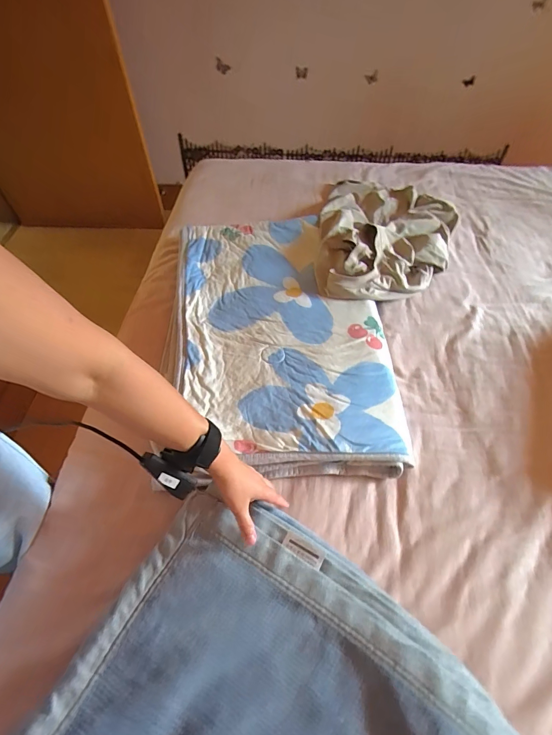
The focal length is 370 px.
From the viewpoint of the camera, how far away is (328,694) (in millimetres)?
425

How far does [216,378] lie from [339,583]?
0.388 m

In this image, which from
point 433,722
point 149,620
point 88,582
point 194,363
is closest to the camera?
point 433,722

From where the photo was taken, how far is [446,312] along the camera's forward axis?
0.864 m

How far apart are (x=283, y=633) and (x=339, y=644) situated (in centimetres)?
6.9

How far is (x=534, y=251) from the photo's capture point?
3.255 ft

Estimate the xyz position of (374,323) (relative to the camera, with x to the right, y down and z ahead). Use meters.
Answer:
(0.208, -0.094, 0.791)

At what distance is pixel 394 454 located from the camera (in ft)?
2.030

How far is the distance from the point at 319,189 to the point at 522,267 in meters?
0.633

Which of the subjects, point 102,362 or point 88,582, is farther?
point 88,582

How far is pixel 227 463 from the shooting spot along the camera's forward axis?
1.568ft

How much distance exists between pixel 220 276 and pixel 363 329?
1.184ft

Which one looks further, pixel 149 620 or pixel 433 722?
pixel 149 620

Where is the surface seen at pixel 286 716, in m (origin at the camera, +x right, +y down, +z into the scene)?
(0.011, 0.394, 0.415)

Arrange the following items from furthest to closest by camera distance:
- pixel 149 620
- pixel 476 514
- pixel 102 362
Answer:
pixel 476 514 > pixel 149 620 > pixel 102 362

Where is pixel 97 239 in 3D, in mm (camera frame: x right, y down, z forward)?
(-958, -685, 1992)

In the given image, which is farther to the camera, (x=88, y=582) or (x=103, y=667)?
(x=88, y=582)

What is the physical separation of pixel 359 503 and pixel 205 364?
376 millimetres

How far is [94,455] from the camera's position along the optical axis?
26.38 inches

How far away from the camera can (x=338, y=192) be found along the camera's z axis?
1.123m

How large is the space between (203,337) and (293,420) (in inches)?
10.30

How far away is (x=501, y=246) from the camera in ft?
3.314

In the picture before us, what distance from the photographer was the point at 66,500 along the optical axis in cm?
61.3
